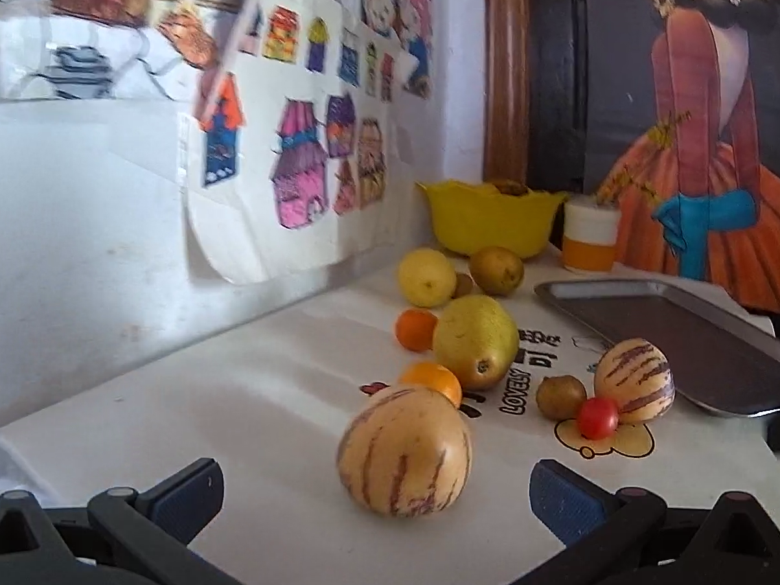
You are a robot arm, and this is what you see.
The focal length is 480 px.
Input: In a depth map coloured red for near and blue for far, would the orange seen at (413, 328) be redder than the striped melon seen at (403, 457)?
Output: no
Input: Leaving out the nearer of the orange seen at (413, 328) and the striped melon to the camera, is the orange seen at (413, 328) the one left?
Output: yes
